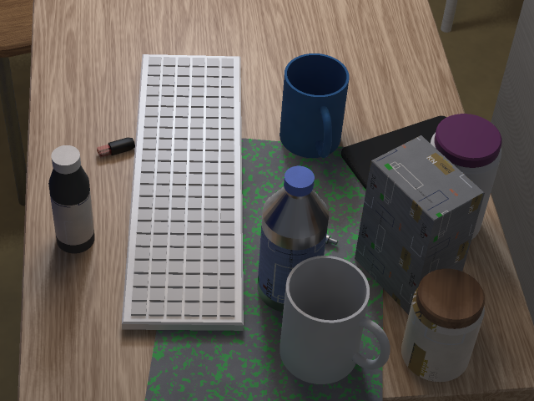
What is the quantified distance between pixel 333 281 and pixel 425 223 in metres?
0.118

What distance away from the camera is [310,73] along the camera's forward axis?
139.7 cm

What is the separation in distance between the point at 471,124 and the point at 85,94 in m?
0.509

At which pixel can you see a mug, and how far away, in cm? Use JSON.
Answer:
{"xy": [310, 114], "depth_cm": 134.7}

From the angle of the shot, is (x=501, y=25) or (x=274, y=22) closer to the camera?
(x=274, y=22)

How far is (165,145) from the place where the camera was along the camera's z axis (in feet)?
4.531

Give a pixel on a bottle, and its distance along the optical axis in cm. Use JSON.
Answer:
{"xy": [71, 201], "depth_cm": 122.2}

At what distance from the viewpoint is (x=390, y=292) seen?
49.72 inches

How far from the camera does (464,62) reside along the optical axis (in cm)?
291.5

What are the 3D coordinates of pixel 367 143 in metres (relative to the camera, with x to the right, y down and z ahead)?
(0.125, -0.071, 1.413)

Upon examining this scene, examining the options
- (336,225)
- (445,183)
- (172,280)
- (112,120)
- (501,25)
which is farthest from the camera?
(501,25)

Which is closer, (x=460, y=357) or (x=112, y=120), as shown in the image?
(x=460, y=357)

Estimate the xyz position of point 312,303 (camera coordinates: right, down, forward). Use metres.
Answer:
(0.049, 0.110, 1.213)

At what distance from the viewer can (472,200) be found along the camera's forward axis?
45.29 inches

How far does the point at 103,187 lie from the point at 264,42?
0.337 m

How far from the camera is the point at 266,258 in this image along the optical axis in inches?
47.08

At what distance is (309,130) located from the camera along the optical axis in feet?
4.488

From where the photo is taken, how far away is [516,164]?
2.111 m

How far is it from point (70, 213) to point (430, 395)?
1.416 ft
